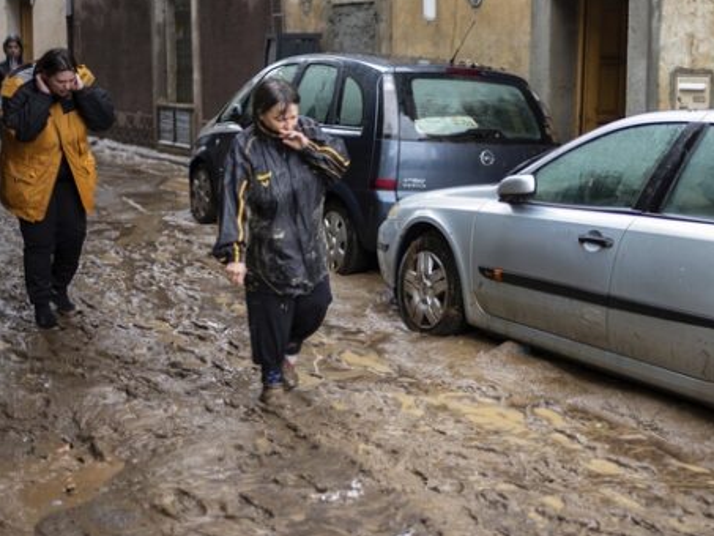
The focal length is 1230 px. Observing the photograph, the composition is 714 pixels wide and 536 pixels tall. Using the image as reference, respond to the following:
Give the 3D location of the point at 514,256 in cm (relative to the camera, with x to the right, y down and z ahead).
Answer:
(80, -6, 620)

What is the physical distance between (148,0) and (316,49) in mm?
5249

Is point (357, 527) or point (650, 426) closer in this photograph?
point (357, 527)

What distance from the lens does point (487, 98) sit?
859 centimetres

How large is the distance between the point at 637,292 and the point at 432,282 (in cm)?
177

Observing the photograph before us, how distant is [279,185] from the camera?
5443mm

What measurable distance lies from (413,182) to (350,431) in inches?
129

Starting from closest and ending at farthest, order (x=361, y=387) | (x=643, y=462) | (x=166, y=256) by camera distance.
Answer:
(x=643, y=462) < (x=361, y=387) < (x=166, y=256)

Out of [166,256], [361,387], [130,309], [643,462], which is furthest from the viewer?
[166,256]

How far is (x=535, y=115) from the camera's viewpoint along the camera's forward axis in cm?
872

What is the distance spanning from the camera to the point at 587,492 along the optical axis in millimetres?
4516

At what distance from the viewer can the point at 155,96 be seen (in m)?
18.4

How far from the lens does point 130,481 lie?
15.5 feet

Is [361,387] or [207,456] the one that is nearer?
[207,456]

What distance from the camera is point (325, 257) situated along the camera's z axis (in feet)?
18.7

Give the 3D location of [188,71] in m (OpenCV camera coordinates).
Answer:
(-2.48, -2.89, 18.11)

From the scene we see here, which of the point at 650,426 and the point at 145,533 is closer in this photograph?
the point at 145,533

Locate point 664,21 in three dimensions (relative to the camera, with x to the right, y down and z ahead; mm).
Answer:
(2485, -1994, 9877)

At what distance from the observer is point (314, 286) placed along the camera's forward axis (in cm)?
559

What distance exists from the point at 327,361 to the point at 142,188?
27.0 feet

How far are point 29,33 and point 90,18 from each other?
4155mm

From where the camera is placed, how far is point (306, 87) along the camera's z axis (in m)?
9.31

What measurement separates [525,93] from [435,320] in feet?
8.31
